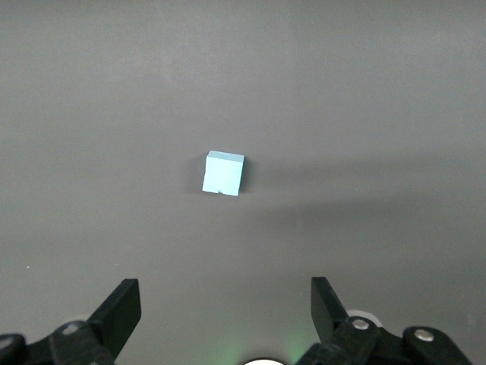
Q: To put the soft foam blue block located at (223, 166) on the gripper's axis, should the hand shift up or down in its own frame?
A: In the end effector's frame, the vertical direction toward the soft foam blue block located at (223, 166) is up.
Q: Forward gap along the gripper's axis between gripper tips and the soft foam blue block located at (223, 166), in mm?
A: In the pointing direction, the distance still to close between the jaws and the soft foam blue block located at (223, 166) is 329 mm.
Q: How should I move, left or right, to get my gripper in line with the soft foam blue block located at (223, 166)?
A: Aligning the TCP with the soft foam blue block located at (223, 166) requires a shift to the left.
